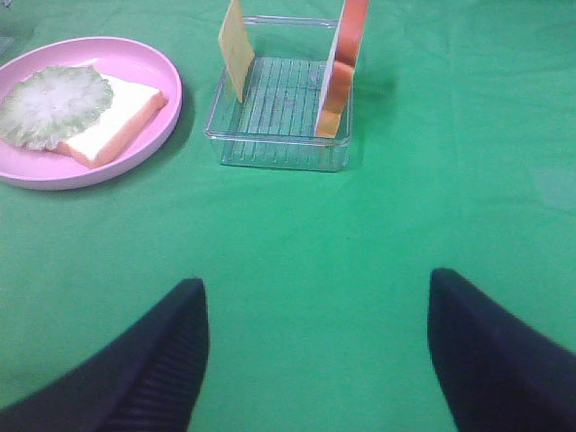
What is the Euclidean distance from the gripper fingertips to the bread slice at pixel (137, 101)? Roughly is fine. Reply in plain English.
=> Looks like 42 centimetres.
